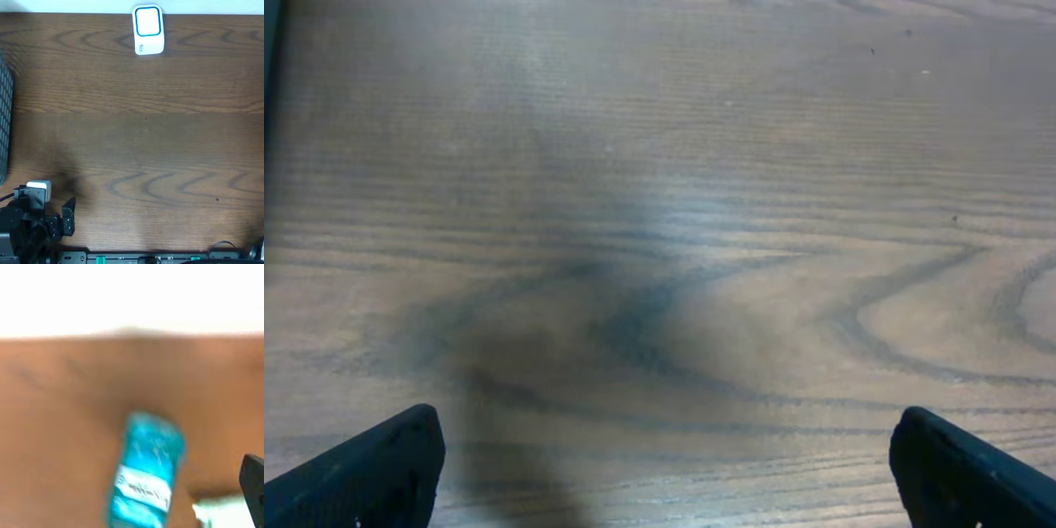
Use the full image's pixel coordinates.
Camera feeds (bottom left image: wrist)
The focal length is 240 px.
Does the teal plastic bottle at (147, 469) lie closer than 280 millimeters to the tips of the claw?
=> yes
